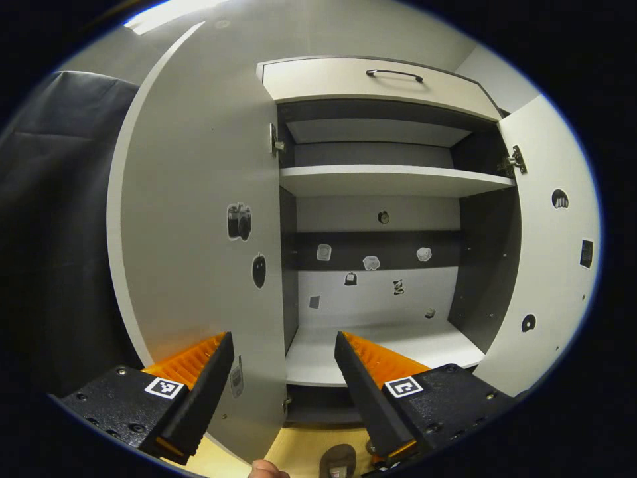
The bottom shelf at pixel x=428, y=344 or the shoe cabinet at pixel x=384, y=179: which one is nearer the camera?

The shoe cabinet.

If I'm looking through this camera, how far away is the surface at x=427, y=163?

545 mm.

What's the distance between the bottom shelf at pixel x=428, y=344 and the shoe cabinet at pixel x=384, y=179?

488 mm.

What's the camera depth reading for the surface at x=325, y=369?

403 mm.

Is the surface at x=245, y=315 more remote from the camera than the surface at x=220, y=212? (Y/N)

Y.

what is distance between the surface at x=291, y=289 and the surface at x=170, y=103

496 mm.

